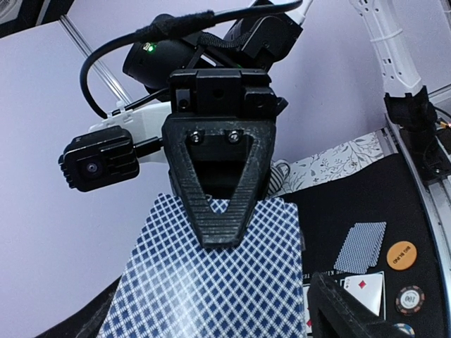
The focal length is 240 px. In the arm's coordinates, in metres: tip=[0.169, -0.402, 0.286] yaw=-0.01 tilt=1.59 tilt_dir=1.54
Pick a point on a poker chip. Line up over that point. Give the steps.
Poker chip: at (411, 297)
Where the gripper would land: (224, 287)
Gap right in the image ≈ 0.112 m
Gap up in the image ≈ 0.062 m (measured in the arm's xy plane; from this camera angle, the point appears below the landing spot)
Image right, in the arm's axes = (cos(yaw), sin(yaw)) = (cos(-0.01), sin(-0.01)) = (1.000, -0.010)
Image up, in the arm's axes = (-sin(yaw), cos(yaw)) = (0.010, 1.000)
Move = gap right × image right + gap up × image up = 0.112 × (1.000, -0.010) + 0.062 × (0.010, 1.000) = (0.113, 0.061) m
New position = tip + move = (0.169, -0.402) + (0.113, 0.061) = (0.282, -0.341) m
Distance to move = √(0.113² + 0.061²) = 0.128 m
Lined up to begin with (within 0.02 m)? 0.128 ≥ 0.02, so no
